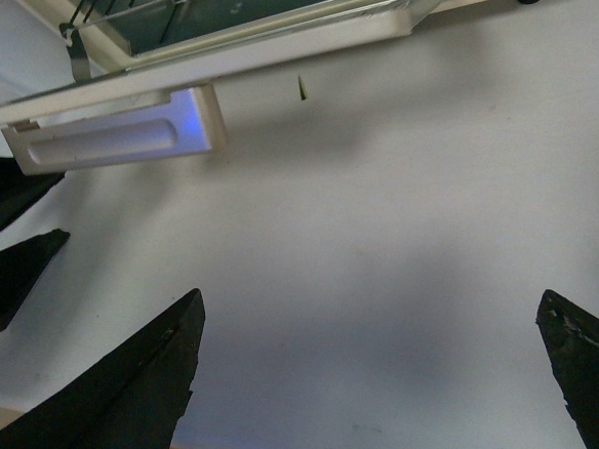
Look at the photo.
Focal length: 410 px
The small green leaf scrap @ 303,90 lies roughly 9.4 inches from the fingertips.
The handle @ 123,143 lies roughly 6.3 inches from the fingertips.
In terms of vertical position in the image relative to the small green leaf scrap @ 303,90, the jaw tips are further down.
